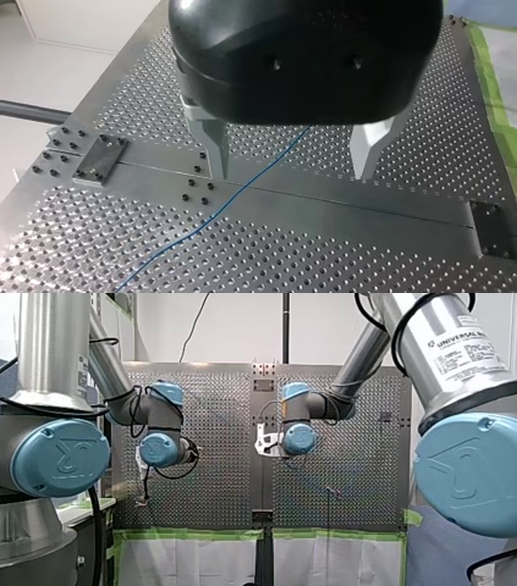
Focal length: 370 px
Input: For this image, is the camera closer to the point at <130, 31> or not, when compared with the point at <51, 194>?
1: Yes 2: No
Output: 2
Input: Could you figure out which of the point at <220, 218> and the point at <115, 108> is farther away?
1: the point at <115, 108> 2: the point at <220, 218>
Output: 1
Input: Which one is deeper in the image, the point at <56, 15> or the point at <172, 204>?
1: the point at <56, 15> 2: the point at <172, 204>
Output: 1
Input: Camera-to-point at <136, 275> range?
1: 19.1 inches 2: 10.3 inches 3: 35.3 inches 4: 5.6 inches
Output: 1
